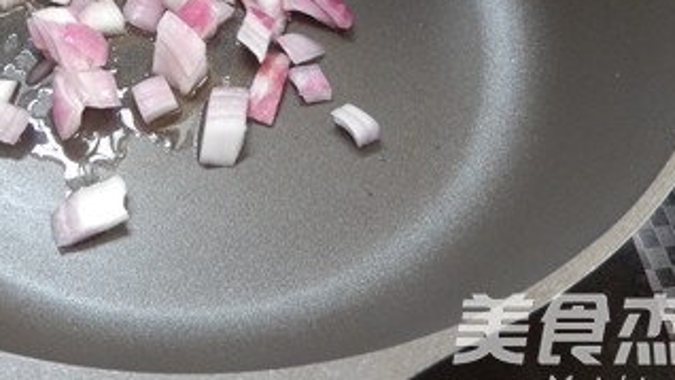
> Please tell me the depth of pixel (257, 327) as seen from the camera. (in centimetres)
35.1 centimetres
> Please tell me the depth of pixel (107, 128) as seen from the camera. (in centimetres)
37.6 centimetres
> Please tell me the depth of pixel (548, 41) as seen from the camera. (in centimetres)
39.4 centimetres
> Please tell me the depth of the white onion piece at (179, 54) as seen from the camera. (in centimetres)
38.0 centimetres
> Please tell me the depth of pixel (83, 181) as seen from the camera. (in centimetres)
36.7 centimetres
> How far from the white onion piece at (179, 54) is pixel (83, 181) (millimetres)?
41 millimetres
